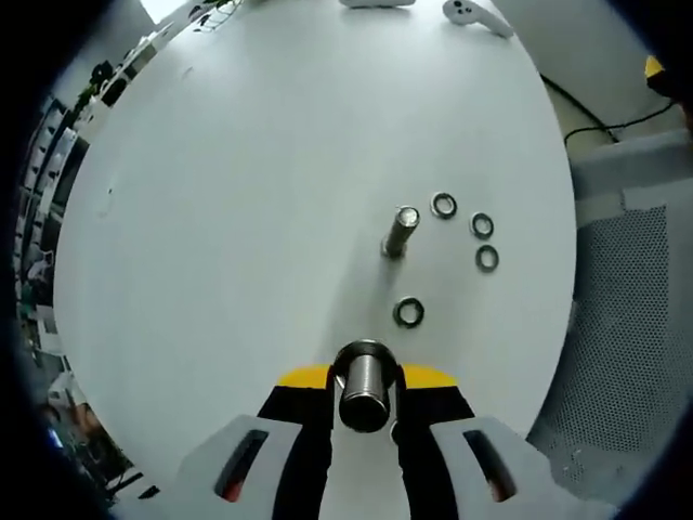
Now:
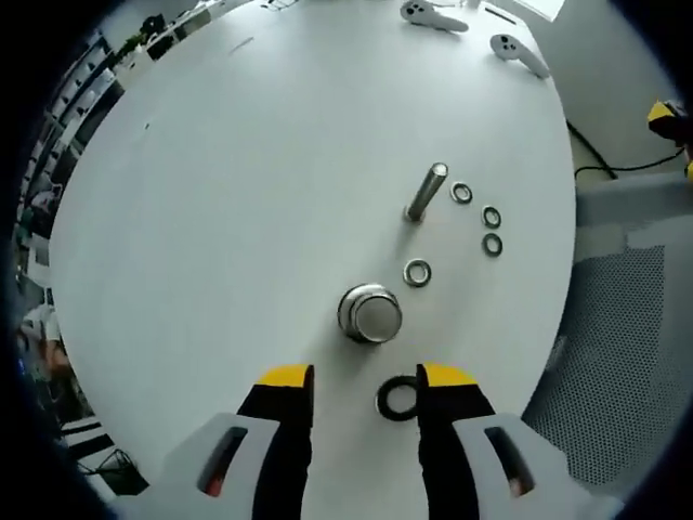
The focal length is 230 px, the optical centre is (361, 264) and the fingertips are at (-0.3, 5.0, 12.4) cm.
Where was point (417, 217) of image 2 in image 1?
[397, 252]
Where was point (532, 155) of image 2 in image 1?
[515, 133]
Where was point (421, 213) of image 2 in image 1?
[401, 248]
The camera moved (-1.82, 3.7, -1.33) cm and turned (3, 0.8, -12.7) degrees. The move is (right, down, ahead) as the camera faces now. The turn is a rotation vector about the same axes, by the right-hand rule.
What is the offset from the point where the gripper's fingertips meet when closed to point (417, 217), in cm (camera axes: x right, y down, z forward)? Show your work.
In image 1: (397, 252)
Lens distortion: small
With the camera's turn undone = (397, 252) rotated by (-3, -0.8, 12.7) degrees = (394, 272)
Shift in y = 272 - 217 = 55 px
Pixels from centre = 272 - 264 = 8 px
Depth = (focal length * move down - pixels from centre * move ahead) / shift = (230 * 3.7 - 8 * (-1.33)) / 55 = (851 - (-10.64)) / 55 = 861.64 / 55 = 15.7 cm
Right of the camera ≈ 4.0 cm
Down from the camera ≈ -3.3 cm
Offset = (right, down, depth) - fingertips = (4.0, -3.3, 15.7) - (-0.3, 5.0, 12.4) = (4.3, -8.3, 3.3) cm
Between the fingers? no
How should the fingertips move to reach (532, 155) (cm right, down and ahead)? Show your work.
In image 1: (515, 133)
Lens distortion: too large to triangulate
Depth ≈ 18.2 cm
Right of the camera ≈ 19.1 cm
Down from the camera ≈ -12.2 cm
Offset = (right, down, depth) - fingertips = (19.1, -12.2, 18.2) - (-0.3, 5.0, 12.4) = (19.4, -17.2, 5.8) cm
Between the fingers? no
